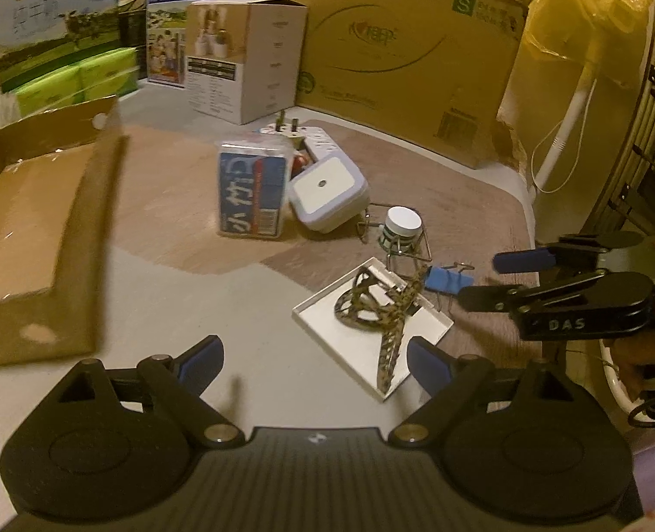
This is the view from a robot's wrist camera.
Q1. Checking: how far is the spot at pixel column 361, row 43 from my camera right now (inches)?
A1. ~15.5 in

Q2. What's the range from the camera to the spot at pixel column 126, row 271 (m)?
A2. ~0.217 m

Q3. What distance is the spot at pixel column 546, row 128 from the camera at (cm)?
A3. ~72.1 cm

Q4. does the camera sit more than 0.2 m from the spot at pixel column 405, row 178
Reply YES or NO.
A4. YES

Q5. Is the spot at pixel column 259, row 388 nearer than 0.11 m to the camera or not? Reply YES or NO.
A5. NO

